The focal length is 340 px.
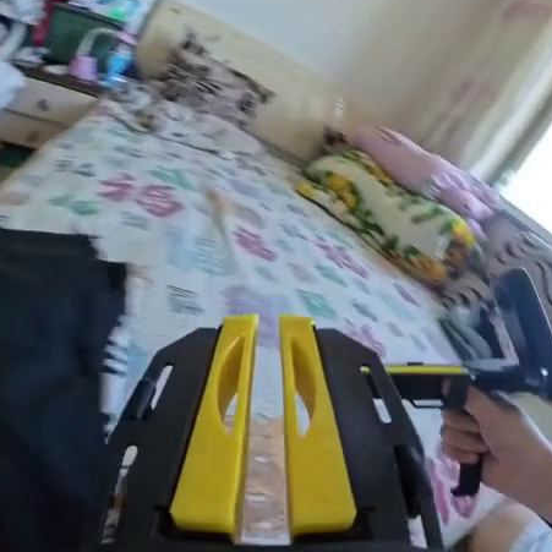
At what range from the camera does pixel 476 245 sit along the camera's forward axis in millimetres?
2088

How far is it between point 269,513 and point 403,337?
0.926 m

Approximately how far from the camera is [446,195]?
2.055m

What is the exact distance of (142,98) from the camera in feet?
6.515

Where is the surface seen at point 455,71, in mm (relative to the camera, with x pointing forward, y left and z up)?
(2780, -1737, 2022)

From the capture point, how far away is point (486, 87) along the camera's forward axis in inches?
97.31

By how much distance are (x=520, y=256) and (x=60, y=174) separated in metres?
2.347

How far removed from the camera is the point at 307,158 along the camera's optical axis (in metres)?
3.118

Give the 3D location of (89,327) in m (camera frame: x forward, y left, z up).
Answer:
(0.401, 0.240, -0.062)

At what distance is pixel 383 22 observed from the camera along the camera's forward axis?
8.500 feet

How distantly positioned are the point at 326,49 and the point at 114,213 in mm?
2730

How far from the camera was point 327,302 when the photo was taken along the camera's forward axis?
109.5 cm

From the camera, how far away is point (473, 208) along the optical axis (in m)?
2.030

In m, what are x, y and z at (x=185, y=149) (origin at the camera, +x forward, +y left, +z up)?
(1.812, 0.497, 0.705)

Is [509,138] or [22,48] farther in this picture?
[509,138]

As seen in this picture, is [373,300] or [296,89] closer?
[373,300]

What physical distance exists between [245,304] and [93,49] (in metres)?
2.324

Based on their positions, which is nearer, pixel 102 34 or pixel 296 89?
pixel 102 34

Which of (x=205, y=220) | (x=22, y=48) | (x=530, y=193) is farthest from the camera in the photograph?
(x=530, y=193)

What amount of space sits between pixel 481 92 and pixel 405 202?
5.302 feet

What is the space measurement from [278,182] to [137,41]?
1.644 m

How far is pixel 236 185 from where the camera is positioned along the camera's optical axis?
1.686 m

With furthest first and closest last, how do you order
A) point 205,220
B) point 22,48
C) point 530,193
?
point 530,193 → point 22,48 → point 205,220
